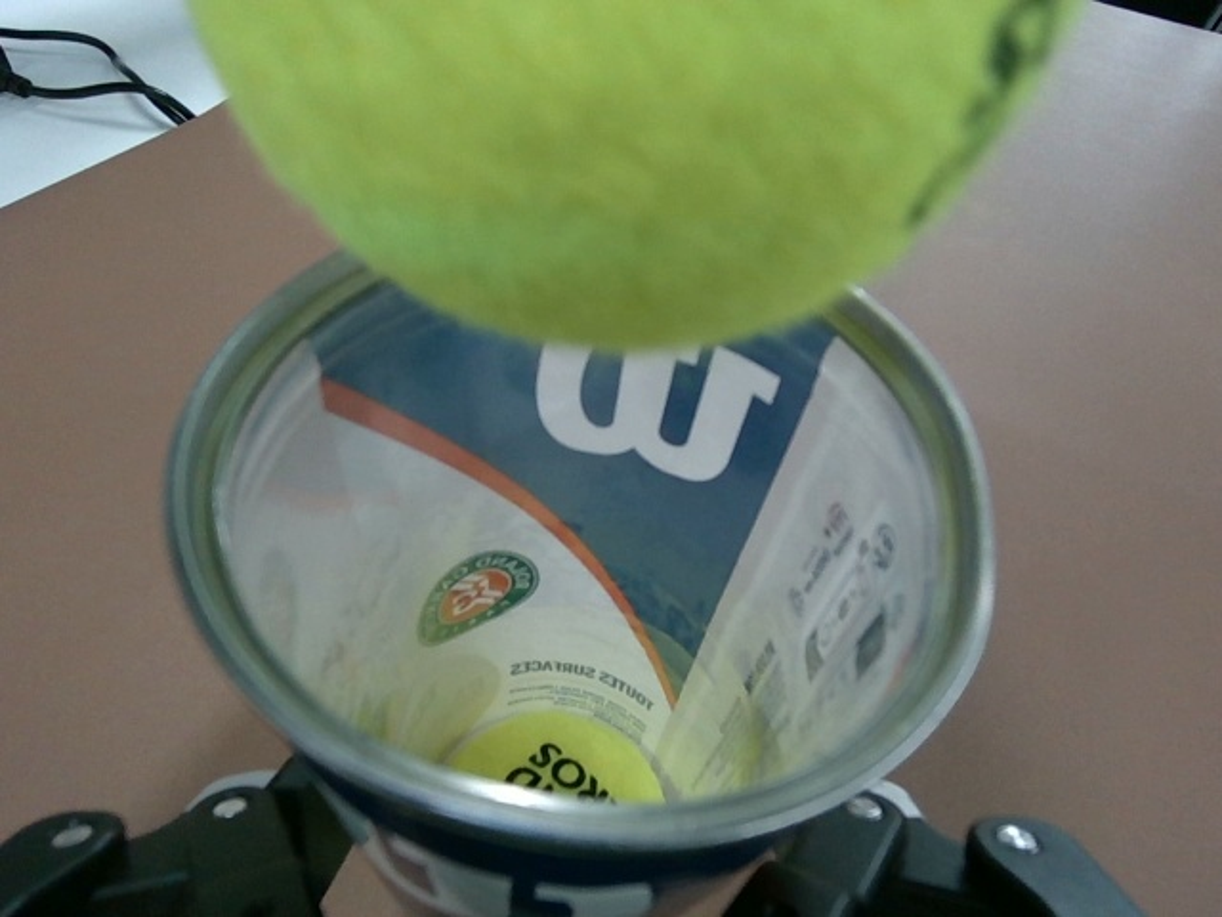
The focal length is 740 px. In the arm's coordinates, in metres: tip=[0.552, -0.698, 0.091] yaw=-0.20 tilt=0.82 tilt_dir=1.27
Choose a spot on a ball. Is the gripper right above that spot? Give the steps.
Ball: pixel (631, 151)
Where the gripper would land: (570, 746)
Error right in the image ~ -0.001 m
Error up in the image ~ 0.001 m
Image right, in the arm's axes = (cos(yaw), sin(yaw)) = (cos(-0.20), sin(-0.20)) = (0.980, -0.199)
Image up, in the arm's axes = (-sin(yaw), cos(yaw)) = (0.199, 0.980)
Move = error right * image right + error up * image up = -0.001 * (0.980, -0.199) + 0.001 * (0.199, 0.980) = (-0.001, 0.001) m
New position = tip + move = (0.552, -0.698) + (-0.001, 0.001) = (0.551, -0.697) m
Length of the move = sqrt((-0.001)**2 + 0.001**2) = 0.001 m
Lined up (within 0.02 m)? 0.001 < 0.02, so yes
